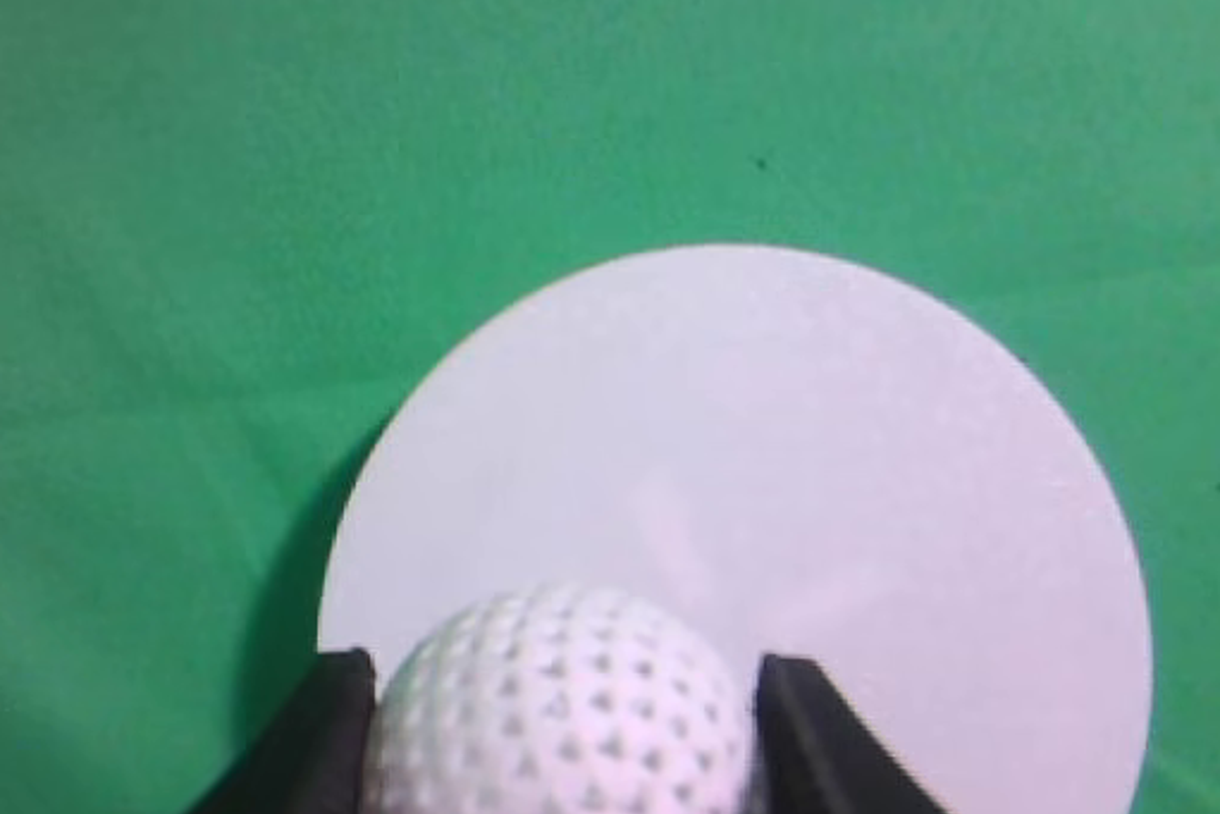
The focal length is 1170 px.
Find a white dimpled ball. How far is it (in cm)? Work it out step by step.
Position in the image: (564, 800)
Edge pixels: (364, 806), (762, 806)
Span in the image = 762 − 364 = 398 px
True span ≈ 3.5 cm
Distance from the camera = focal length × true span ÷ span in the image = 1170 × 3.5 ÷ 398 = 10.3 cm
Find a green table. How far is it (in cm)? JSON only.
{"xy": [77, 268], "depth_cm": 21.1}
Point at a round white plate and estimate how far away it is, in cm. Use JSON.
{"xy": [839, 485], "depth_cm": 18.0}
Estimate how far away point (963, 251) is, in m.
0.185
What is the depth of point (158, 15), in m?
0.214
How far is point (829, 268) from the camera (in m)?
0.182
